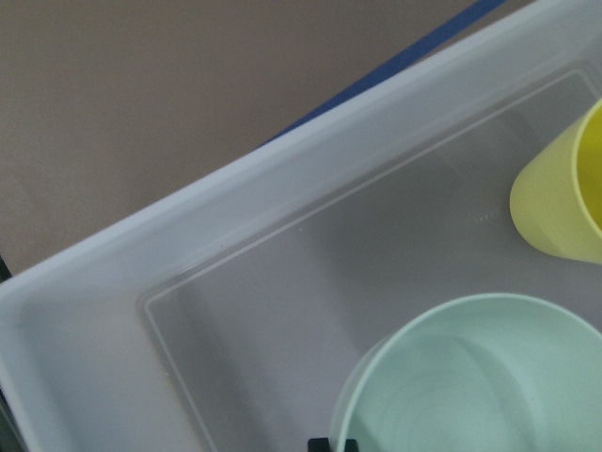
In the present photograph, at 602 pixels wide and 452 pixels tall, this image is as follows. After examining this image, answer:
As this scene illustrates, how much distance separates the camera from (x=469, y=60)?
0.166m

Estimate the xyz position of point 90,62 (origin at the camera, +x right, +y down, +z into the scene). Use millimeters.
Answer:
(-129, -102, 267)

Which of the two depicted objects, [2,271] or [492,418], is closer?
[492,418]

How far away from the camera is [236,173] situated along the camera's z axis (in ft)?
0.497

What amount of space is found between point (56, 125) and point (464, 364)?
269mm

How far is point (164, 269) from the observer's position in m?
0.241

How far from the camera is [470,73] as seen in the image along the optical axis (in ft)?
0.600

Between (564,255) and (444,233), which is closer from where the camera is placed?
(564,255)

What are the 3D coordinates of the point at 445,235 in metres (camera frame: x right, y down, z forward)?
(0.081, 0.004, 0.245)

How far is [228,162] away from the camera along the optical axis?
25.6 cm

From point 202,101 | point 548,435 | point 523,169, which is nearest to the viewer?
point 548,435

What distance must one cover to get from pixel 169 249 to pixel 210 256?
44mm

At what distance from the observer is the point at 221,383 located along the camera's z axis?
0.791 ft

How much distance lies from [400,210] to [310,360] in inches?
3.82

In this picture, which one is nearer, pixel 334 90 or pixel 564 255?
pixel 564 255

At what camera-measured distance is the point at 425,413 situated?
0.225 metres

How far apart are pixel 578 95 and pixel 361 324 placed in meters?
0.181

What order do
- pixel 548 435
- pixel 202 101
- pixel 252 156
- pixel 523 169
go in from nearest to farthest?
1. pixel 252 156
2. pixel 548 435
3. pixel 523 169
4. pixel 202 101

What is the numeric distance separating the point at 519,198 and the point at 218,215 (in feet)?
0.502

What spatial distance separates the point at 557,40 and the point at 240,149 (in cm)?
17.0

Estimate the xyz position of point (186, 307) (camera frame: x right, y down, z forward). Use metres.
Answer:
(-0.065, 0.044, 0.246)

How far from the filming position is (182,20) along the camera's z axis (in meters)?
0.268

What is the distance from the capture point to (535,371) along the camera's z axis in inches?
8.14
